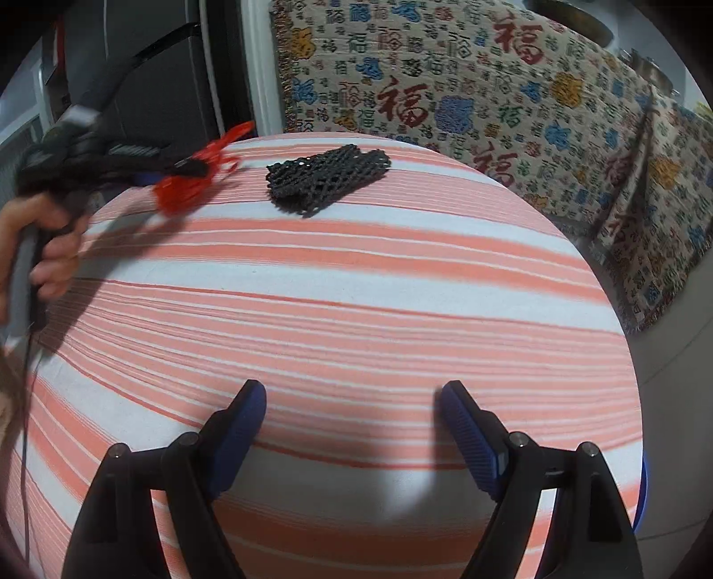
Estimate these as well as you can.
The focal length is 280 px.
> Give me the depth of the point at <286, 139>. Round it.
The z-distance from the camera to the point at <286, 139> is 33 cm.
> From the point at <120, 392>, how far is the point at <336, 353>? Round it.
The real-world distance between the point at <120, 392> and the point at <336, 353> is approximately 12 cm.
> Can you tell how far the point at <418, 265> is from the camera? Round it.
The picture puts the point at <418, 265> at a depth of 16 cm.
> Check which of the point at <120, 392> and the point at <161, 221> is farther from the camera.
Between the point at <120, 392> and the point at <161, 221>, the more distant from the lens is the point at <161, 221>.
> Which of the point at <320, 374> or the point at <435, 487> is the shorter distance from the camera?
Measured from the camera, the closer of the point at <320, 374> and the point at <435, 487> is the point at <435, 487>.
